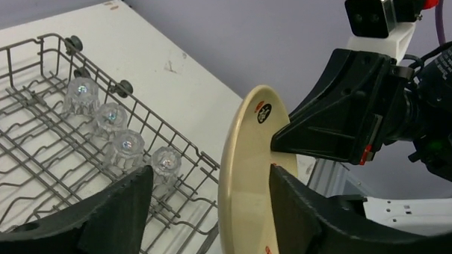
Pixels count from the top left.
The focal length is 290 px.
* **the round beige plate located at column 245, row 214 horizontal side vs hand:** right
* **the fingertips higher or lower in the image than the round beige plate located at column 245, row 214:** higher
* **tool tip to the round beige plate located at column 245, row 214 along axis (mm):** 15
